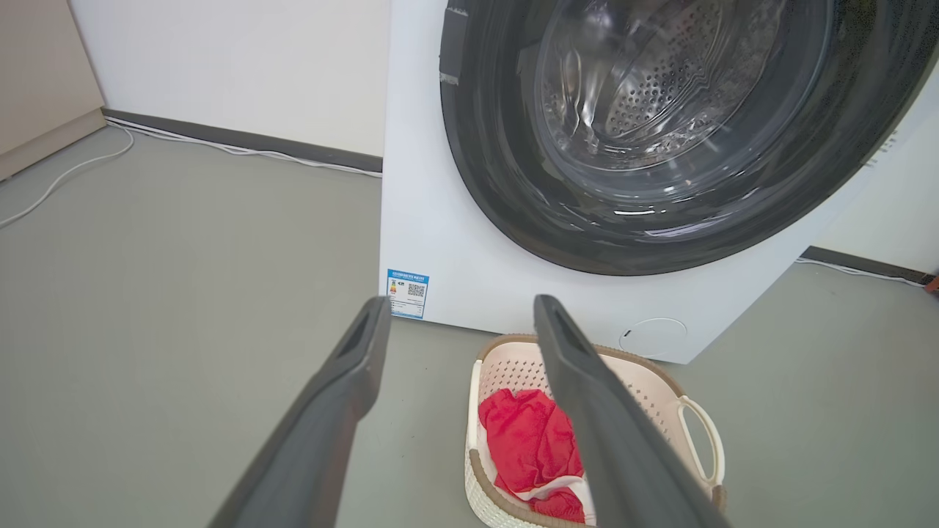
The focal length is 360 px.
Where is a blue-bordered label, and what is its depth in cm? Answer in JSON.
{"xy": [406, 283], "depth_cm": 63.5}
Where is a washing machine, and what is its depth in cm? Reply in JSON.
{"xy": [637, 141], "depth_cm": 46.6}
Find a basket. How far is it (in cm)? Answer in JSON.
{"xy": [510, 365], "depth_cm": 55.9}
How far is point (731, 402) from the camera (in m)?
0.755
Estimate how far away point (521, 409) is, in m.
0.567
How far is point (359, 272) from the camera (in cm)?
79.8
